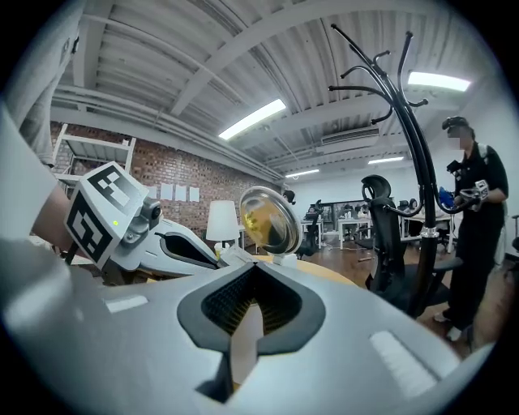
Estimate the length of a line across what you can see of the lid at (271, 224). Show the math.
True size ≈ 12.2 cm
Edge pixels: (250, 188), (288, 254)
Size in the image = √((288 - 250)² + (254 - 188)²) = 76 px
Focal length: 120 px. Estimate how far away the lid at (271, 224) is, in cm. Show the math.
Depth = focal length × true size / size in the image = 120 × 12.2 / 76 = 19.3 cm
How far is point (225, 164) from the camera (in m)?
3.080
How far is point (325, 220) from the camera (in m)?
4.379
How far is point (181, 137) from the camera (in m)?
2.076
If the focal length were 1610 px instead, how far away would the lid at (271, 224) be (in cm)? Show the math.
Depth = focal length × true size / size in the image = 1610 × 12.2 / 76 = 258.4 cm
